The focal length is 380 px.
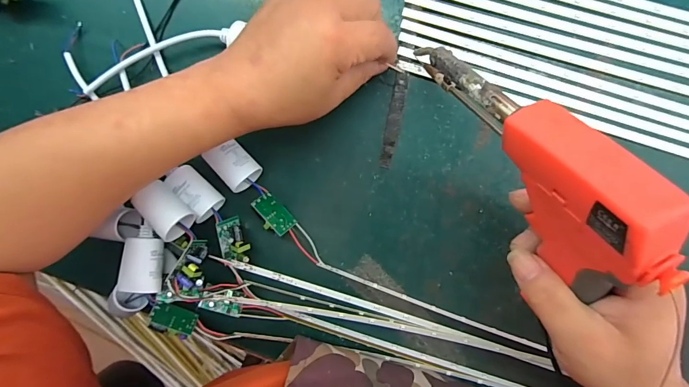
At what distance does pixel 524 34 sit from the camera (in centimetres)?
28.5

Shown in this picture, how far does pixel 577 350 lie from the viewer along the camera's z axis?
0.203m

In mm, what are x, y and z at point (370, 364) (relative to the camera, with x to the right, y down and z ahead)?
(19, 126, 281)

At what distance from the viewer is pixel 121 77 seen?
0.326 meters

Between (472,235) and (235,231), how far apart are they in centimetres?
19.4

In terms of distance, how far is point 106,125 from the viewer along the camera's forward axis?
0.748ft

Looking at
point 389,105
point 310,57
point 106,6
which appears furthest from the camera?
point 106,6

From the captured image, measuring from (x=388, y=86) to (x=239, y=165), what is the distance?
0.440 ft

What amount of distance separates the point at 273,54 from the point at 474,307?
0.804 ft

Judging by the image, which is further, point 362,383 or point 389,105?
point 389,105

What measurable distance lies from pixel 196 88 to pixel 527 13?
241 mm

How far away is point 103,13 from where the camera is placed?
0.337m

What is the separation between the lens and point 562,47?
11.12 inches

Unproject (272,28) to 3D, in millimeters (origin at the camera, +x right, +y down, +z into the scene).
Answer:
(-45, -102, 238)

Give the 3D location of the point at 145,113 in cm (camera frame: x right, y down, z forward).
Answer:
(-11.9, -4.8, 23.0)

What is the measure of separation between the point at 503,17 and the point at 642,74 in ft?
0.352

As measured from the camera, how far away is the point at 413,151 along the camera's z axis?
30.7cm

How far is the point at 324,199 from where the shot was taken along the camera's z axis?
32.4 cm

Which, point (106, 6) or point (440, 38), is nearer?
point (440, 38)

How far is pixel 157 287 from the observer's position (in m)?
0.306

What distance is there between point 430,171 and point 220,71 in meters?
0.171

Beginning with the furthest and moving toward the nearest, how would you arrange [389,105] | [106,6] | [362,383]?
[106,6], [389,105], [362,383]

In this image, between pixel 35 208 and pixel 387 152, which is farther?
pixel 387 152
